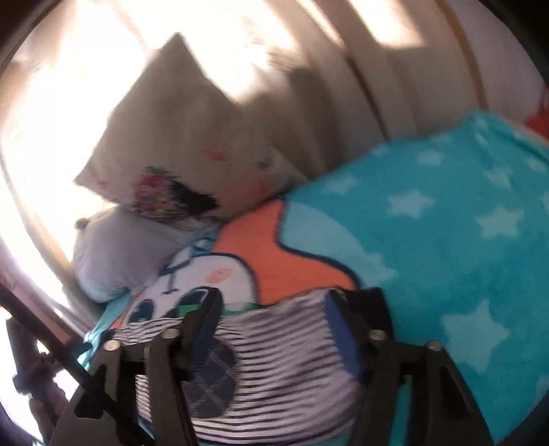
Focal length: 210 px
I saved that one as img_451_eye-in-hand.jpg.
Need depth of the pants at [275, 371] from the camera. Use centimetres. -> 12.9 cm from the camera.
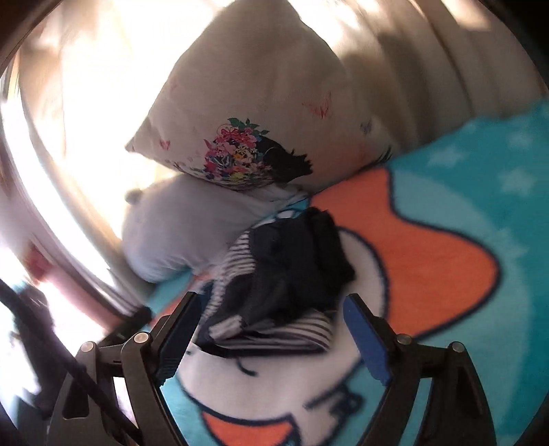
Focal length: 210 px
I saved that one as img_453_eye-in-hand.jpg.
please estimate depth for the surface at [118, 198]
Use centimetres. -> Around 43.4 cm.
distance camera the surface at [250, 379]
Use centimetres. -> 16.2 cm or so.
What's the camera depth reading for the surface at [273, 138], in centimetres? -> It's about 25.3 cm away.
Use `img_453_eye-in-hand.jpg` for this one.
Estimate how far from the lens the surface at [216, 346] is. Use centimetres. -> About 20.2 cm from the camera.
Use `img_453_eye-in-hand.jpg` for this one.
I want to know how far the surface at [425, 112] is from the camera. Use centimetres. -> Approximately 23.5 cm.
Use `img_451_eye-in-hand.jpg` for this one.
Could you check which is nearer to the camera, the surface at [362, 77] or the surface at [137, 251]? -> The surface at [362, 77] is closer to the camera.
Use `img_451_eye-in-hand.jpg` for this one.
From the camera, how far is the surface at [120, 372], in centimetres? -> 5.1 cm or so.
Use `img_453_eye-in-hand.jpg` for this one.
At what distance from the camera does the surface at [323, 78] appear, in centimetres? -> 19.1 cm.
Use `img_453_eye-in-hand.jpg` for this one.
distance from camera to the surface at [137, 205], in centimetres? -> It's about 40.2 cm away.
